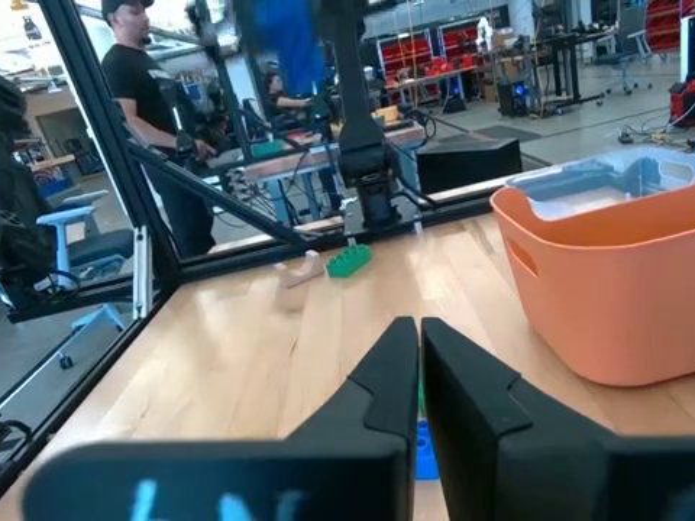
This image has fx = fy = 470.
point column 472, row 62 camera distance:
519.0 cm
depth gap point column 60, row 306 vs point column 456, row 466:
71.4 cm
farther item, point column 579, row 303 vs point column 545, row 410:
point column 579, row 303
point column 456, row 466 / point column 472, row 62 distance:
577.2 cm
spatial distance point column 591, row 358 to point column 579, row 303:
4.6 cm
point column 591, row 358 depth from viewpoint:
30.8 cm
